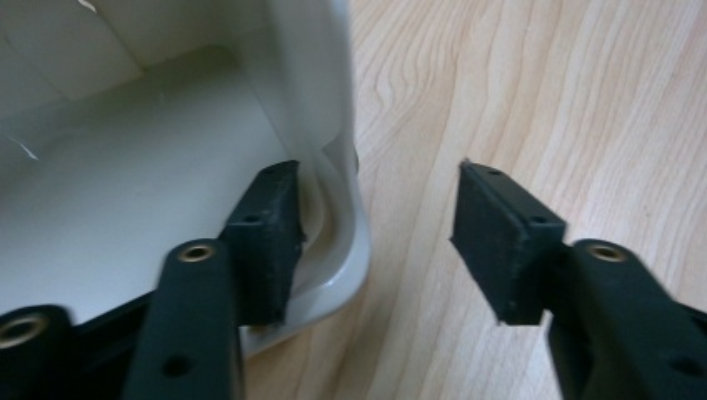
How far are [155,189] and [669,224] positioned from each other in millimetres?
222

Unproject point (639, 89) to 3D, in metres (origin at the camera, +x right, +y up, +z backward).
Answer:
(0.144, 0.055, -0.180)

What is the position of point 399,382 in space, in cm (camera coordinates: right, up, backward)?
(1.6, -6.3, -12.4)

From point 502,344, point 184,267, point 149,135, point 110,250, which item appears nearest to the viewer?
point 184,267

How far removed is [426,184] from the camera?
15.9cm

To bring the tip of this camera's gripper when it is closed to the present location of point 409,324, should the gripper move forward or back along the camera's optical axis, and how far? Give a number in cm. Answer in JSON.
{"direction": "forward", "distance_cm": 2.0}

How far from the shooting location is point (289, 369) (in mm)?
127

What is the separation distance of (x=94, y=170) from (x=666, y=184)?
25.8cm

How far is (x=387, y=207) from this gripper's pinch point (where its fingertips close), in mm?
42

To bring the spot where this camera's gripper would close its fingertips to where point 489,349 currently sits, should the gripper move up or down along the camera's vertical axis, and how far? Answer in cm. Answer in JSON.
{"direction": "down", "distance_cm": 4.7}

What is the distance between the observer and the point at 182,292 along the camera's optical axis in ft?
0.203

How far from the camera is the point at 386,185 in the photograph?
159 millimetres

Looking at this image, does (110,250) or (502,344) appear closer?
(502,344)

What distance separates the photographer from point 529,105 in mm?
177

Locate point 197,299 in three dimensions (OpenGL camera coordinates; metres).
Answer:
(-0.026, -0.017, -0.061)

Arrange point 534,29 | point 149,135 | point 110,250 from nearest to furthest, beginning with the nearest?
point 110,250 < point 149,135 < point 534,29

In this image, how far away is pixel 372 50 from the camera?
196 millimetres

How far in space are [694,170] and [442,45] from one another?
5.12 inches

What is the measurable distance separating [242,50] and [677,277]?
219 mm

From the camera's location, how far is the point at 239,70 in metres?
0.190

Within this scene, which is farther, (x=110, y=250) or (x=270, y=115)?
(x=270, y=115)

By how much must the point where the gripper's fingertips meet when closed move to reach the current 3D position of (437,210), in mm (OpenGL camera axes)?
(26, 2, -40)

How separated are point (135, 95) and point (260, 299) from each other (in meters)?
0.158

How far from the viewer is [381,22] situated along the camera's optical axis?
0.207 meters

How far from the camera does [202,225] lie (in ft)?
0.515

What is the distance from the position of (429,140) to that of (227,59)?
11.6 cm

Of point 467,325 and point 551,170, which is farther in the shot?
point 551,170
